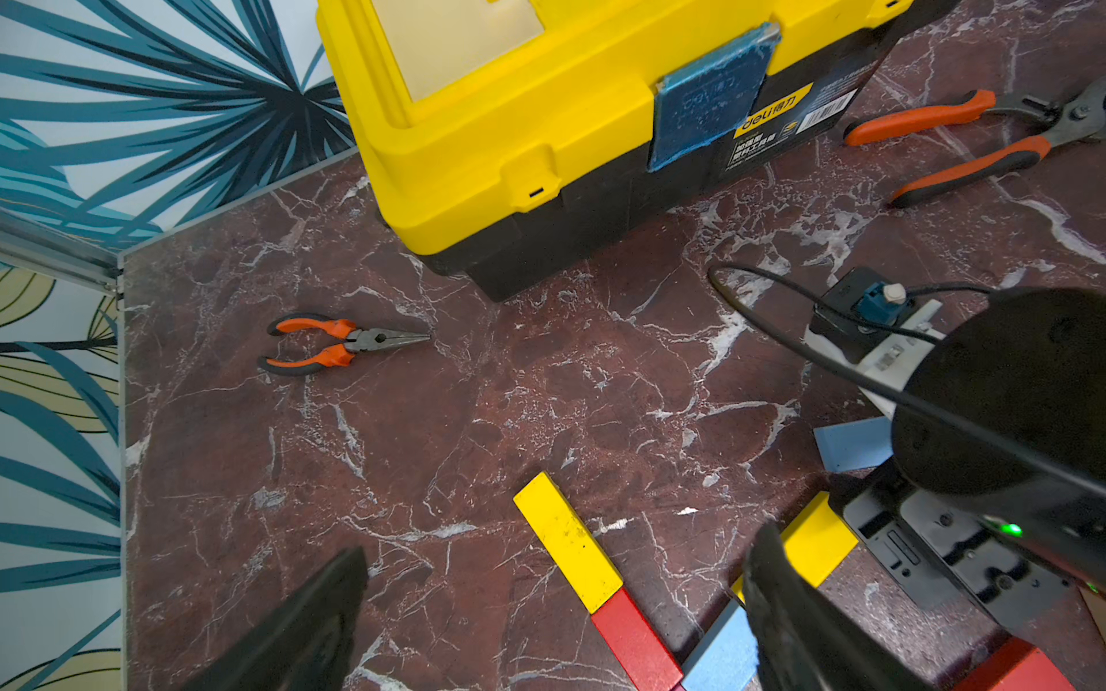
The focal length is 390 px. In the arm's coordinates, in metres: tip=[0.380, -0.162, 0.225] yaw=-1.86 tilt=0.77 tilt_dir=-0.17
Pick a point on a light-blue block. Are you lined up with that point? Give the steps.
Light-blue block: pixel (720, 668)
Going straight down, the gripper lands at: (584, 498)
Error right in the image ≈ 0.085 m
Error up in the image ≈ -0.094 m
Image right, in the arm's axes = (cos(yaw), sin(yaw)) = (cos(-1.86), sin(-1.86)) = (-0.285, -0.958)
Image up, in the arm's axes = (-sin(yaw), cos(yaw)) = (0.958, -0.285)
Move = error right · image right + error up · image up = 0.085 · (-0.285, -0.958) + (-0.094) · (0.958, -0.285) = (-0.114, -0.055) m
Goal = tip + move = (0.380, -0.162) + (-0.114, -0.055) = (0.266, -0.217) m
Length of the move = √((-0.114)² + (-0.055)²) = 0.127 m
Lined up (within 0.02 m)? 0.127 ≥ 0.02, so no
